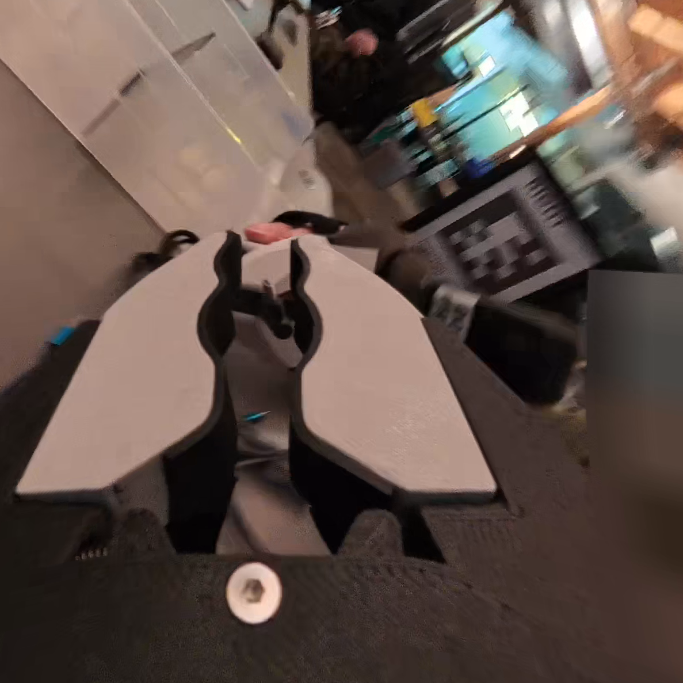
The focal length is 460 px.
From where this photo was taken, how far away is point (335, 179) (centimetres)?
349.4 cm.
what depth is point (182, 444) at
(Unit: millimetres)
69 mm.
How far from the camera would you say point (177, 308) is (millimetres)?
92 mm.
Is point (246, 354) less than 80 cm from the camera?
Yes.
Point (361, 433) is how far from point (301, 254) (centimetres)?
5.3 cm.
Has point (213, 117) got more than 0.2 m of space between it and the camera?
Yes.
